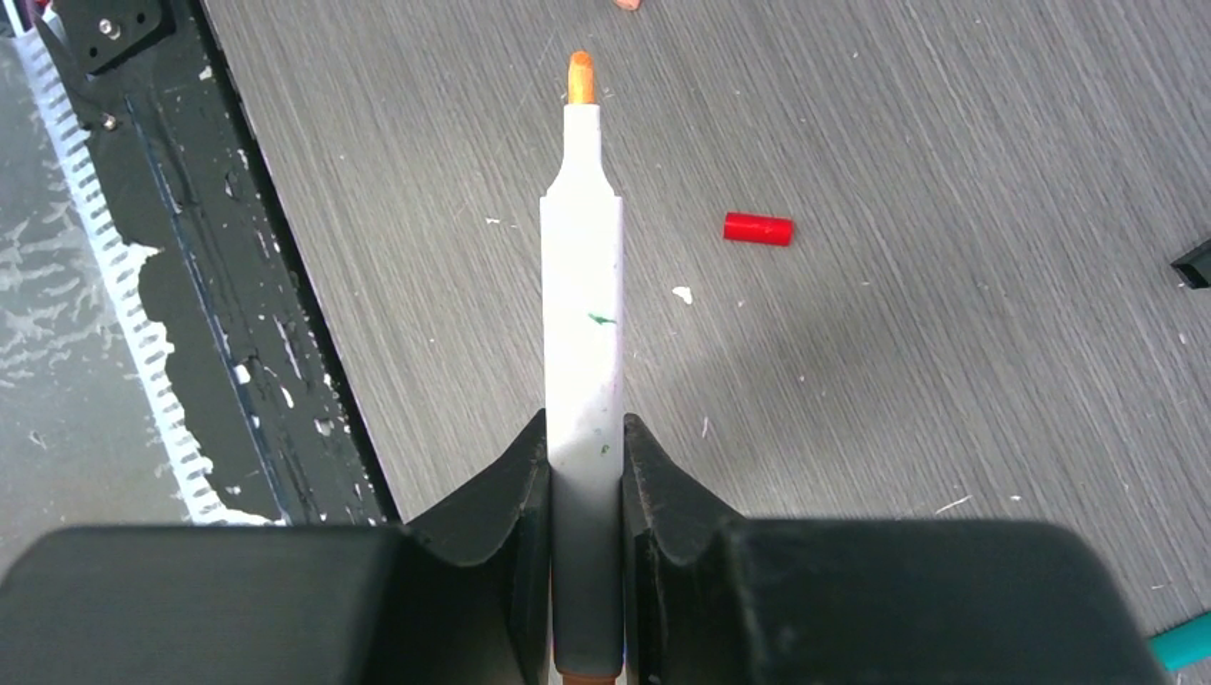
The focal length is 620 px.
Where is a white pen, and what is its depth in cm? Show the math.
Location: (581, 206)
Edges: (544, 368), (621, 366)
Size in pixels = √((621 - 544)² + (368 - 366)²) = 77 px
Real size ≈ 1.2 cm
Distance from the camera = focal length × real size / size in pixels = 620 × 1.2 / 77 = 9.7 cm
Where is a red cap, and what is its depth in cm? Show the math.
Location: (746, 227)
Edges: (724, 225), (793, 233)
Size in pixels = √((793 - 724)² + (233 - 225)²) = 69 px
Real size ≈ 3.1 cm
Distance from the camera = focal length × real size / size in pixels = 620 × 3.1 / 69 = 27.9 cm
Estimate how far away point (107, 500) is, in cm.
39.0
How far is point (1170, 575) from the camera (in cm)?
25.4
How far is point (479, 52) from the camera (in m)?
0.319
